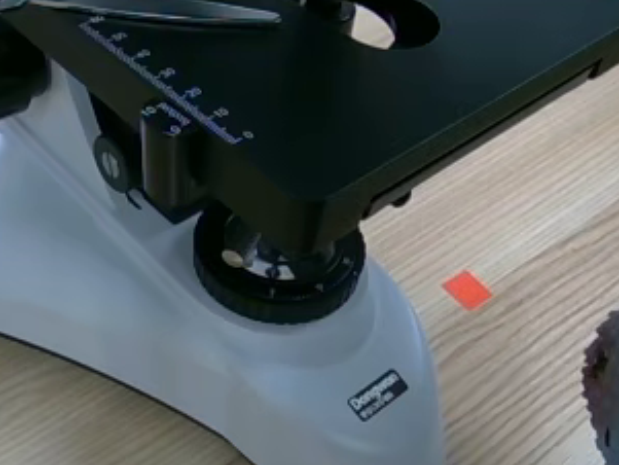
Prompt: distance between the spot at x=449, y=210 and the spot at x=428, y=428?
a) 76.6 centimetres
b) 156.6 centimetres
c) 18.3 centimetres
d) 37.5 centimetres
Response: c

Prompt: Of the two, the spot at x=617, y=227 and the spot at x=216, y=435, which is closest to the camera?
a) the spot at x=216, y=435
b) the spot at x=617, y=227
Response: a

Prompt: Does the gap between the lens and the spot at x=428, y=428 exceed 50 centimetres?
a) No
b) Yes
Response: a

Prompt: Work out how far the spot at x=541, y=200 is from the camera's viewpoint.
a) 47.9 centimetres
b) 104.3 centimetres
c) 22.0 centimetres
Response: a

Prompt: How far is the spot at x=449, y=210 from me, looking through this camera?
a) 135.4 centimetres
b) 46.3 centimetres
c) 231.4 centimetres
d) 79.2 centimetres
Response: b

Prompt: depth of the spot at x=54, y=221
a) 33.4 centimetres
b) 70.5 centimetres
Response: a

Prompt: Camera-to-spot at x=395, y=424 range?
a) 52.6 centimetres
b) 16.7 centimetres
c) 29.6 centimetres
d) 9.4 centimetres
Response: c

